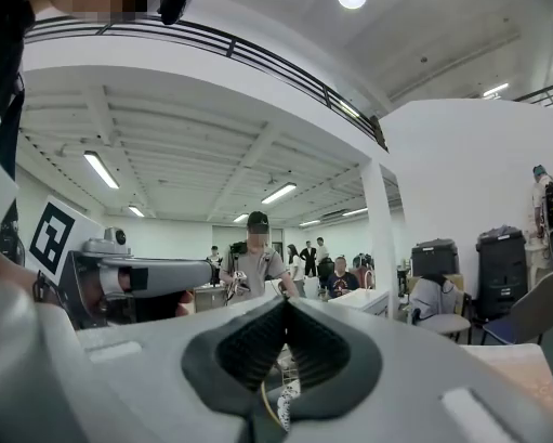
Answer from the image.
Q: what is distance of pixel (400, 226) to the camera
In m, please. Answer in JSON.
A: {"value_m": 4.210}
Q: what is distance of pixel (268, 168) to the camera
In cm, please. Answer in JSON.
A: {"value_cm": 277.4}
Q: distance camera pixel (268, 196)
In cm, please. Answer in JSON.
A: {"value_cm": 336.1}
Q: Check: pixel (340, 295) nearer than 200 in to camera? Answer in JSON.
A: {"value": true}
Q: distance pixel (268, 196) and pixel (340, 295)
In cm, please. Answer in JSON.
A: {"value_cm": 227.6}
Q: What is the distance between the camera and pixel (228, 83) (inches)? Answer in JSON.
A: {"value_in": 40.9}
